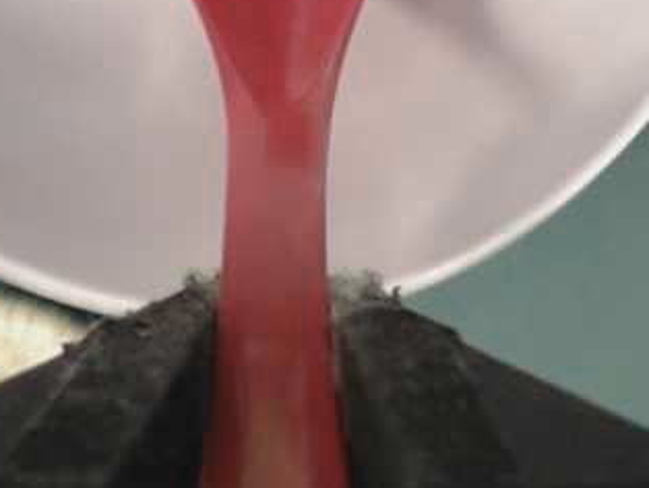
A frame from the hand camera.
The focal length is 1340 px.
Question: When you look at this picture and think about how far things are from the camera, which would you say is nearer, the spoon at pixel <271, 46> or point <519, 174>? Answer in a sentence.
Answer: The spoon at pixel <271, 46> is closer to the camera.

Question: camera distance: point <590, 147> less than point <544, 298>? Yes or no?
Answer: yes

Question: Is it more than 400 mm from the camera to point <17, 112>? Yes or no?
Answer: no

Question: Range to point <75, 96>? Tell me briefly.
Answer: Estimated at 229 mm.

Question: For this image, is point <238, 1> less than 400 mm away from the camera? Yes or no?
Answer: yes

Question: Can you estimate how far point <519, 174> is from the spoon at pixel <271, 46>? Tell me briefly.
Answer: Around 55 mm, point to point.

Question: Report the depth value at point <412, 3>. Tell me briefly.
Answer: 235 mm, roughly.

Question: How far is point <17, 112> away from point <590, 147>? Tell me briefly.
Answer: Estimated: 93 mm.

